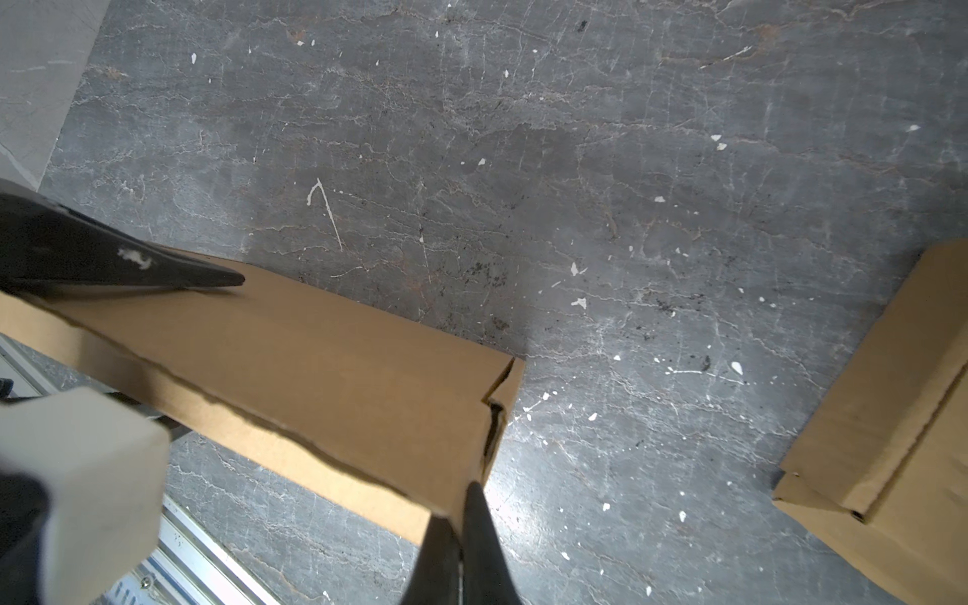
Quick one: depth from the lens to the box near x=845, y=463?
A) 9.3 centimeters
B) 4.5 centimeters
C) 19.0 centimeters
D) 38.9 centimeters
C)
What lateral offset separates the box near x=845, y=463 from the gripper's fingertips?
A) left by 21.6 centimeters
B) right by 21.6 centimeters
B)
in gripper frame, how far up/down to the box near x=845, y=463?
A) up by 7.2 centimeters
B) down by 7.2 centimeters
B)
